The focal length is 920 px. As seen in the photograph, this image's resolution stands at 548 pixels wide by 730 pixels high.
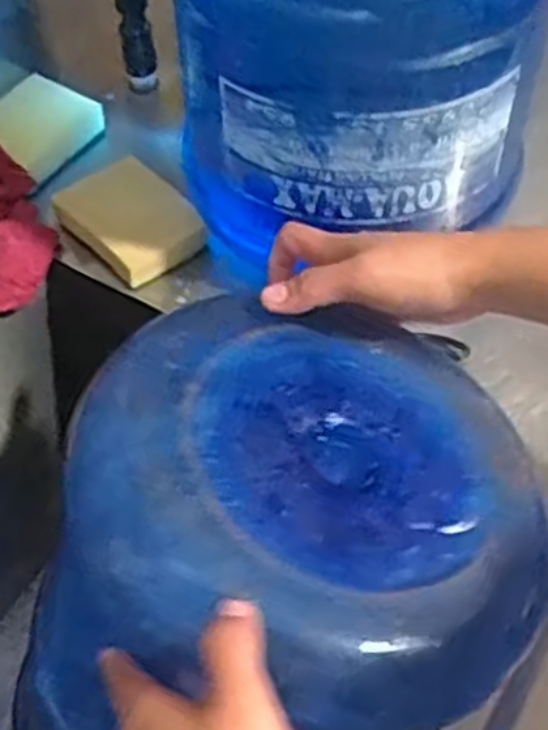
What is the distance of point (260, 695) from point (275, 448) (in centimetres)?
13.9

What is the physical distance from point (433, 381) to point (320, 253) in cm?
9.5

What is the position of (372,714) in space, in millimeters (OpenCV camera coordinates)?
(43, 154, 390)

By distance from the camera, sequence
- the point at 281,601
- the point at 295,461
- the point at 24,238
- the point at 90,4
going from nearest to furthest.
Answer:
the point at 281,601, the point at 295,461, the point at 24,238, the point at 90,4

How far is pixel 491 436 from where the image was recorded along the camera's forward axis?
49.3 cm

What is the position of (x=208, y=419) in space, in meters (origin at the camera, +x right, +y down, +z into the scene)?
(-0.031, 0.028, 0.438)

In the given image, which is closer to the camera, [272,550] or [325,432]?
[272,550]

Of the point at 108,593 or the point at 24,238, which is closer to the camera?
the point at 108,593

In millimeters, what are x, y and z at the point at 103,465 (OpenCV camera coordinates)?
(-79, 48, 424)

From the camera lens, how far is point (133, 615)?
39.3 centimetres

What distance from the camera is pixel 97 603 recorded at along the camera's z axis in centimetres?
41.5

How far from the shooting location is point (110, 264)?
2.302ft

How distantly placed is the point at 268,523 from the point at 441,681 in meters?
0.11

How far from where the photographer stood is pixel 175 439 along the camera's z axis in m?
0.42

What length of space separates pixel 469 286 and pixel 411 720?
0.702 feet

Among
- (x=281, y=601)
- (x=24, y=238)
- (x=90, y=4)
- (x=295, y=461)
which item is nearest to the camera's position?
(x=281, y=601)

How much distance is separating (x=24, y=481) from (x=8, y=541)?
0.06 metres

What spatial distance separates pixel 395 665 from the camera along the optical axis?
1.303ft

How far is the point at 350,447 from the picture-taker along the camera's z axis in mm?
463

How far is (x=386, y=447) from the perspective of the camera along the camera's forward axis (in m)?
0.47

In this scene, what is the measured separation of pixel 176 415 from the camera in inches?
17.10

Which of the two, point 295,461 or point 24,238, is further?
point 24,238

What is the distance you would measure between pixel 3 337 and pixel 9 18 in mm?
259
